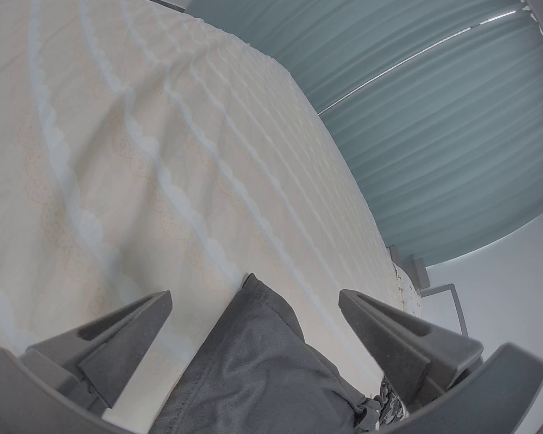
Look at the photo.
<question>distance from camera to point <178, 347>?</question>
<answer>102 mm</answer>
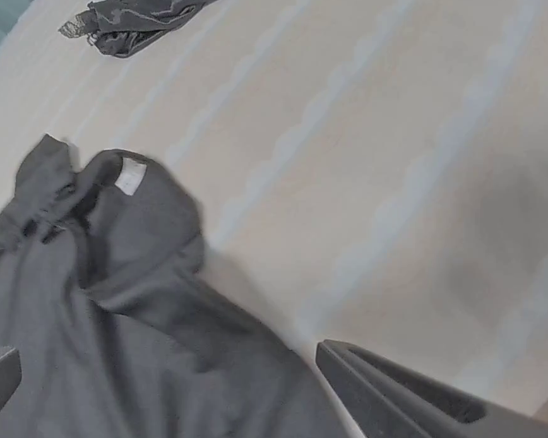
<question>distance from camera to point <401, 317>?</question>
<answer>154 mm</answer>
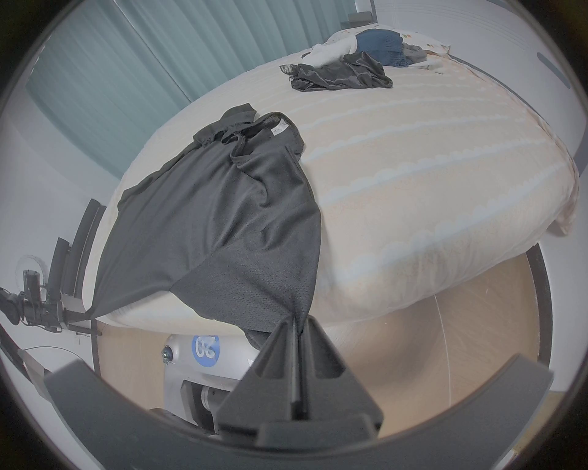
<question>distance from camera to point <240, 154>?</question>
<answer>226 mm</answer>
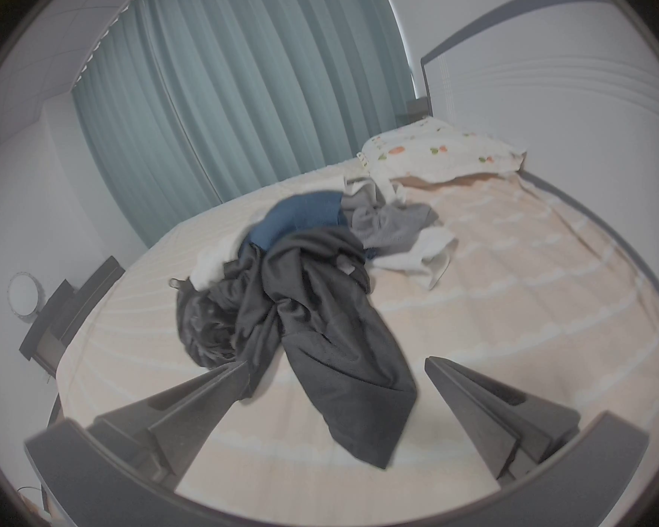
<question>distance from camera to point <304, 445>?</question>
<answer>135 mm</answer>
